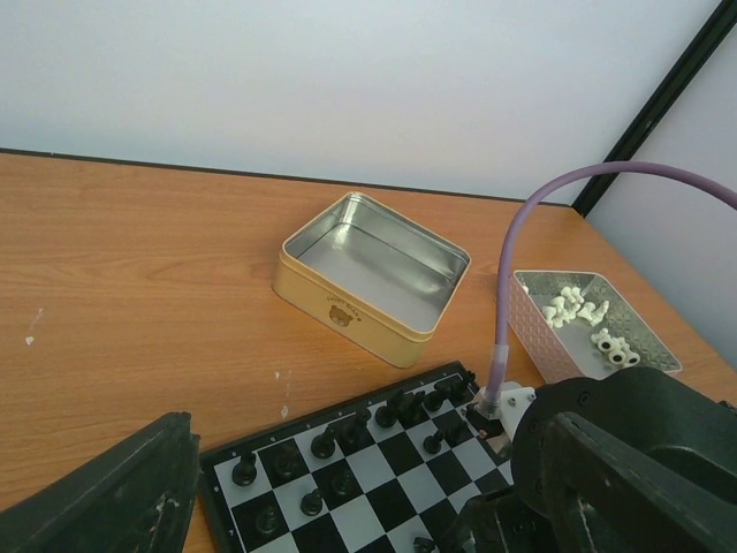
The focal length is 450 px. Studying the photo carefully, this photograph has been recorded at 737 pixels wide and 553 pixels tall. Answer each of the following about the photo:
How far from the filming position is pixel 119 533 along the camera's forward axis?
0.219 feet

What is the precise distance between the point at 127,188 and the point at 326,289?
29.7cm

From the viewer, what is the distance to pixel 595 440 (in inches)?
2.93

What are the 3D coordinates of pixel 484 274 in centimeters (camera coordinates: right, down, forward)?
(17.2, -0.4, 64.9)

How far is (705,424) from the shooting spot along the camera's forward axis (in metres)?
0.15

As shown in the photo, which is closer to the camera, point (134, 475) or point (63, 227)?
point (134, 475)

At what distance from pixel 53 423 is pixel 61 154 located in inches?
16.00

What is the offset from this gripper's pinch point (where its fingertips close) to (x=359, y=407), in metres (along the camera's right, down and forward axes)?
(-0.006, 0.081, 0.307)

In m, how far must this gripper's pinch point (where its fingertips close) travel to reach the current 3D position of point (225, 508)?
0.27

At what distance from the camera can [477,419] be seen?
29.0cm

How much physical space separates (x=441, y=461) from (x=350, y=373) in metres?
0.12

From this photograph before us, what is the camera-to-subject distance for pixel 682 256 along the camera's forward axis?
80.0 cm

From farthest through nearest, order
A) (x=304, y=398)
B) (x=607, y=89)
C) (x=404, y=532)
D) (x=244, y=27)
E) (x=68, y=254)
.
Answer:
(x=607, y=89) → (x=244, y=27) → (x=68, y=254) → (x=304, y=398) → (x=404, y=532)

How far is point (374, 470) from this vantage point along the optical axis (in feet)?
1.19

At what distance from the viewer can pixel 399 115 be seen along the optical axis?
2.308 feet

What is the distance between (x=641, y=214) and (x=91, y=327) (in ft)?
3.05

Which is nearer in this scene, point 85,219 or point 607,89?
point 85,219

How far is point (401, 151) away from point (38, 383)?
591mm

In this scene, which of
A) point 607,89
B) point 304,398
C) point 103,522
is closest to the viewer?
point 103,522

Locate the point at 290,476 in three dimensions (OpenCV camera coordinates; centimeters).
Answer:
(-5.6, 14.9, 33.8)

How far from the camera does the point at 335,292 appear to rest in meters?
0.45

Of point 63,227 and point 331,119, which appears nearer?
point 63,227

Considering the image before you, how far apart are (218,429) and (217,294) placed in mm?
153

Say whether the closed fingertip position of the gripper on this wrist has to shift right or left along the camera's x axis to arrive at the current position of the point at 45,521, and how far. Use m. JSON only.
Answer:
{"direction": "left", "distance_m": 0.040}

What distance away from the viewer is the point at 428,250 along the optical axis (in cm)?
59.3

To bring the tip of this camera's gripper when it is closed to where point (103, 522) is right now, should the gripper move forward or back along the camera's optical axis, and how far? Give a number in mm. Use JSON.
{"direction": "back", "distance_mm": 32}

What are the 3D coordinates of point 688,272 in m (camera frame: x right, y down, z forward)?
(0.573, -0.010, 0.790)
